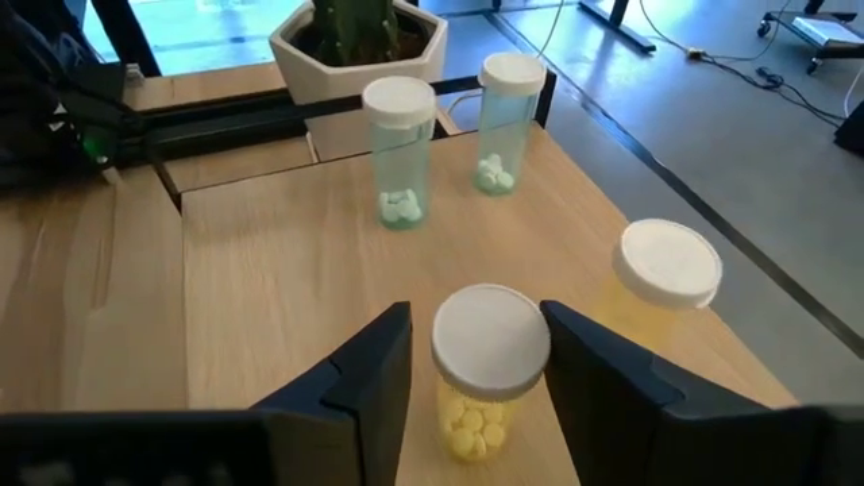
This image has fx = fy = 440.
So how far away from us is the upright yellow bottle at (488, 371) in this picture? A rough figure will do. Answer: 88 mm
